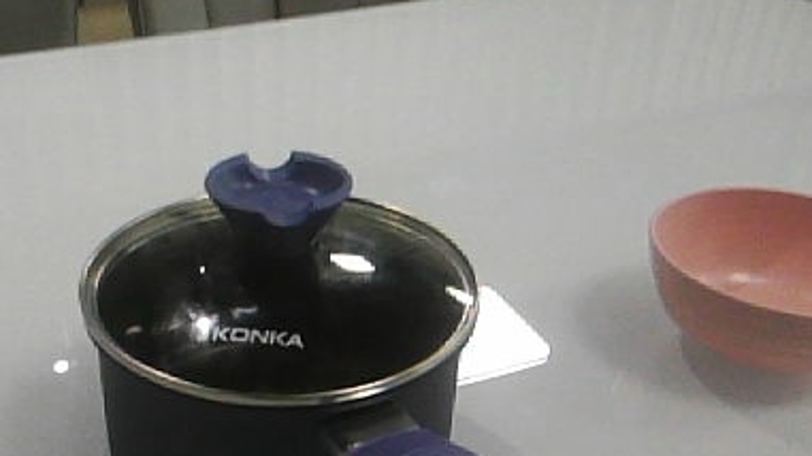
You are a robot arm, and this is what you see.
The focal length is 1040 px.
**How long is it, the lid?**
about 17.0 cm

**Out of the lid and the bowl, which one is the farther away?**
the bowl

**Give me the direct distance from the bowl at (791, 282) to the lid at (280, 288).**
about 33.0 cm

